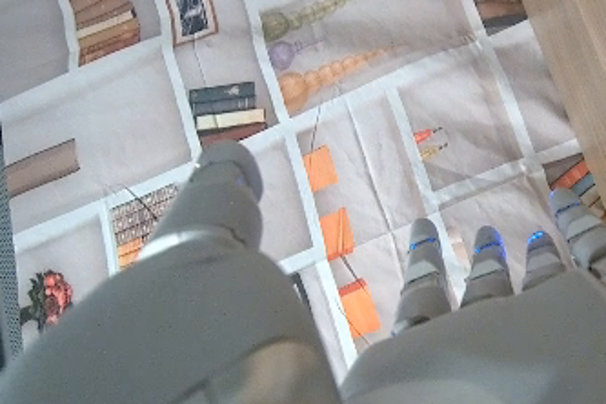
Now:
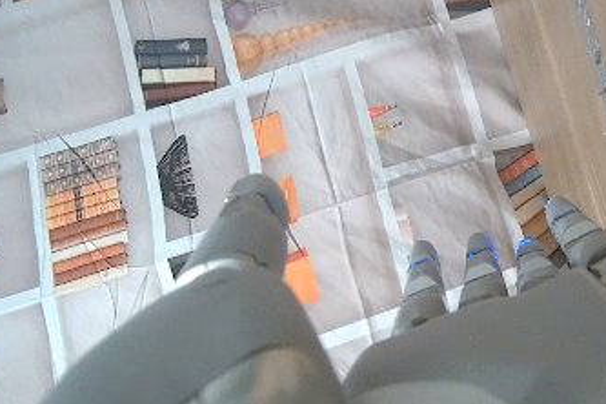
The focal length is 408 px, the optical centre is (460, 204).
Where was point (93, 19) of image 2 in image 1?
[150, 74]
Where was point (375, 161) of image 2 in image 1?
[424, 185]
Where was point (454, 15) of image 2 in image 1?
[491, 31]
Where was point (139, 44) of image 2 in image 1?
[192, 93]
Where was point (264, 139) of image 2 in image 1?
[315, 172]
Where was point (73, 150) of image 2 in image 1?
[139, 199]
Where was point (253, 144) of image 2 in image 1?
[305, 179]
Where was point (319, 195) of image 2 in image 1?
[372, 224]
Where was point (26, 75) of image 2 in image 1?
[94, 133]
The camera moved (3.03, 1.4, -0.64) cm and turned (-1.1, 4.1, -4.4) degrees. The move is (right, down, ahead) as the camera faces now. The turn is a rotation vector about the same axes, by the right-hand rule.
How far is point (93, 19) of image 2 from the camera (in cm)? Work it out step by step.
Match in image 1: (150, 74)
Lens distortion: small, but non-square pixels can throw off triangulation
Depth ≈ 59.0 cm
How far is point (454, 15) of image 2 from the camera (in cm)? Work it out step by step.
Match in image 1: (491, 31)
Lens distortion: small, but non-square pixels can throw off triangulation
Depth ≈ 58.8 cm
